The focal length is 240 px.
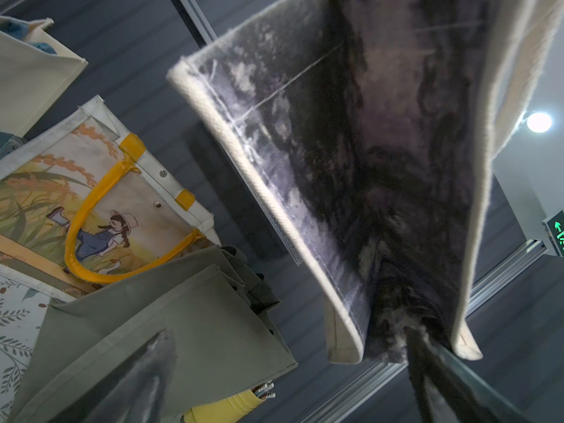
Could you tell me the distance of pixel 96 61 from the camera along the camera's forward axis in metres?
0.569

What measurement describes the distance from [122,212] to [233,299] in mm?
226

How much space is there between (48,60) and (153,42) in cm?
34.4

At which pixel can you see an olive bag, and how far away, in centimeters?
(171, 311), 30.7 centimeters

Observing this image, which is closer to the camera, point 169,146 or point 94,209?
point 94,209

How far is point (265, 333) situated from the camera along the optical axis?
366mm

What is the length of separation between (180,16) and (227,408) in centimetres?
80.1

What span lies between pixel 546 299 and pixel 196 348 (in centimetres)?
77.2

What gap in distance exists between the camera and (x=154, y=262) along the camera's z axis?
0.435 m

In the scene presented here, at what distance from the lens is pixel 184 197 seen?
54.1cm

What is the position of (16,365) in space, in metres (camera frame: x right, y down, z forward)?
(-0.332, 0.180, 0.318)

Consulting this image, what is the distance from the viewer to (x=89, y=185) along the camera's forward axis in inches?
13.89

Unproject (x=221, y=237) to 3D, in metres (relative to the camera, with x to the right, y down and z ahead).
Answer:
(-0.150, 0.061, 0.609)

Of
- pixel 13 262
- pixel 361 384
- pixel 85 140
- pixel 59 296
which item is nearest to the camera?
pixel 85 140

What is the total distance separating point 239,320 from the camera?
34.0 centimetres

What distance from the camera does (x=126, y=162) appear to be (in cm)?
34.7

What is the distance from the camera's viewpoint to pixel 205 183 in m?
0.600

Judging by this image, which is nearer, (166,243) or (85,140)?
(85,140)
